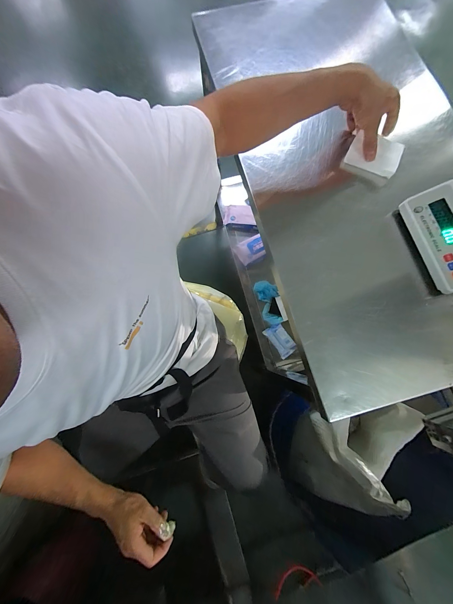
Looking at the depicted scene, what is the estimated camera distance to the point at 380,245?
0.439 metres

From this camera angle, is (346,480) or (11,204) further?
(346,480)

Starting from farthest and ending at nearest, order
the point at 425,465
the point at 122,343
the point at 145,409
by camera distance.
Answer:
the point at 425,465
the point at 145,409
the point at 122,343

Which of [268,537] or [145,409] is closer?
[145,409]

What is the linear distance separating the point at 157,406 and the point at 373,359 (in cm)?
45.9

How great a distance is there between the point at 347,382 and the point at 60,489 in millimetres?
547

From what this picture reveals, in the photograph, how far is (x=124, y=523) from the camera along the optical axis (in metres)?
0.443

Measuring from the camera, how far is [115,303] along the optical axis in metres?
0.218

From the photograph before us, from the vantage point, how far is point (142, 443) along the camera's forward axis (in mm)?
588

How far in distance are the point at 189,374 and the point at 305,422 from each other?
2.270 feet

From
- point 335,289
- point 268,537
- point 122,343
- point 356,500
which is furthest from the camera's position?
point 268,537

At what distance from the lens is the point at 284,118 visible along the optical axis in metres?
0.356

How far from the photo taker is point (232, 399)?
56.5 cm

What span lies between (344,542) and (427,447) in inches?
15.86

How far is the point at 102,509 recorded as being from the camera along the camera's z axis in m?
0.447

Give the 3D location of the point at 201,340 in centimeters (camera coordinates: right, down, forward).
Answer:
(-6.2, 9.3, 55.3)

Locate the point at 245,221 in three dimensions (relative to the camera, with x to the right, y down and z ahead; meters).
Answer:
(0.083, -0.357, 1.011)

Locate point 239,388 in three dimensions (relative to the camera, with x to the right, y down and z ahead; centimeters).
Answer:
(3.3, 22.2, 58.5)

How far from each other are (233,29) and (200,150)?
0.538m

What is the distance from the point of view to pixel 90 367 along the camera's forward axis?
23.0cm

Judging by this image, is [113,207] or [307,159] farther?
[307,159]

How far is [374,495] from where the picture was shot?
1.801 ft

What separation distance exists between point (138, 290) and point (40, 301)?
0.268 ft
